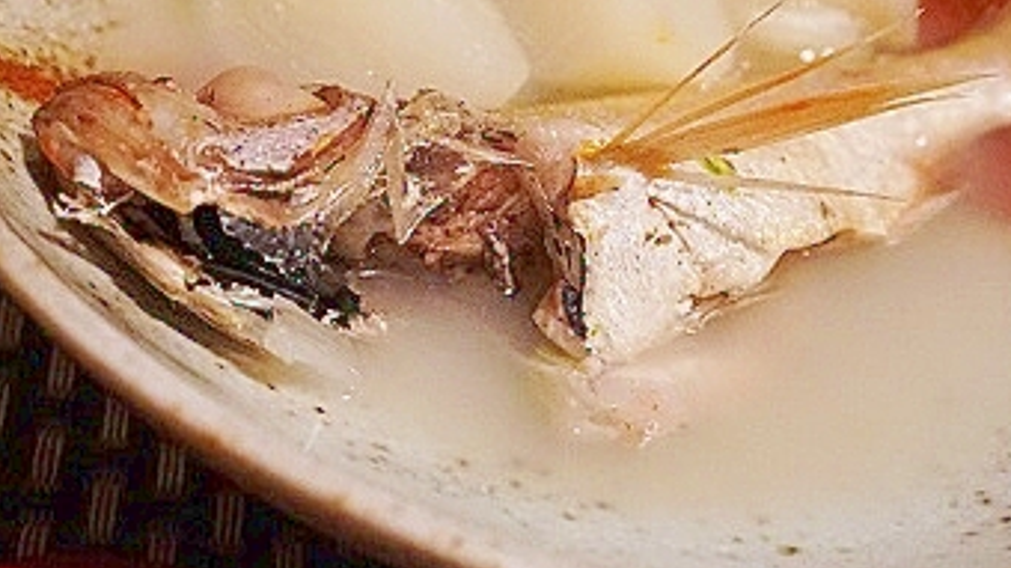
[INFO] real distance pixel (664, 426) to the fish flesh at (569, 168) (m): 0.04
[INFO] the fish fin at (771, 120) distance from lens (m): 0.36
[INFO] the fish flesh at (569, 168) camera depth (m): 0.35
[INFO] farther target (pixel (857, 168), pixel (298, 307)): pixel (857, 168)
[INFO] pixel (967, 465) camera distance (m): 0.35
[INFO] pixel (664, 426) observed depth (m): 0.34
